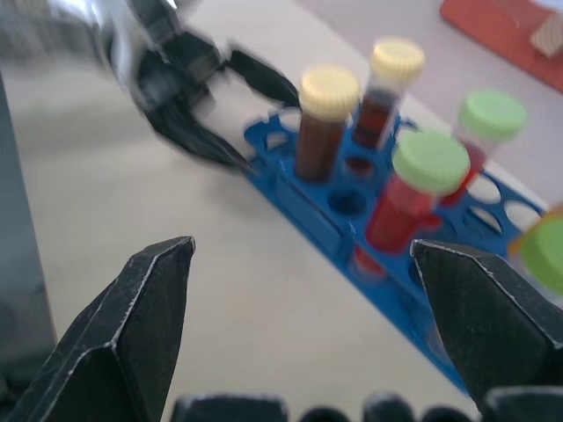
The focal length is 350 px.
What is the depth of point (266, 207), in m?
0.286
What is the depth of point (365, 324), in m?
0.235
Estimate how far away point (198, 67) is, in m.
0.255
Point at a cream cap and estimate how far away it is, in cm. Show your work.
Pixel: (331, 88)
Edges: (301, 88), (359, 97)
Size in pixels = sqrt((359 - 301)**2 + (97 - 88)**2) = 59 px
Physical size ~ 3.4 cm
Distance = focal length * physical size / size in pixels = 350 * 3.4 / 59 = 20.2 cm
